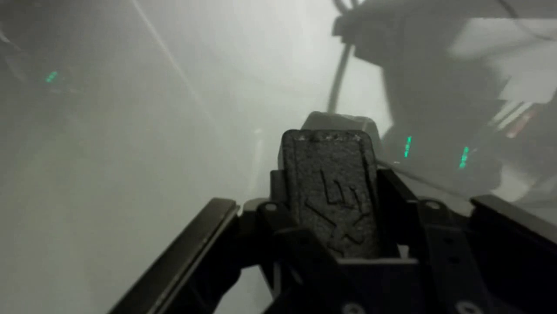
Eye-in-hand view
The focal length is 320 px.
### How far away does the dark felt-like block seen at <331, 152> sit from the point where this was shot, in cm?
16.2

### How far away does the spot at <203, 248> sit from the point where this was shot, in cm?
9.8

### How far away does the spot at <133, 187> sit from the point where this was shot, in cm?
39.8

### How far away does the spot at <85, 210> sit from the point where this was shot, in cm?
39.8

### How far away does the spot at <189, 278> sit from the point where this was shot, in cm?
8.6

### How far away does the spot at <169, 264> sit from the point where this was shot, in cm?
9.1

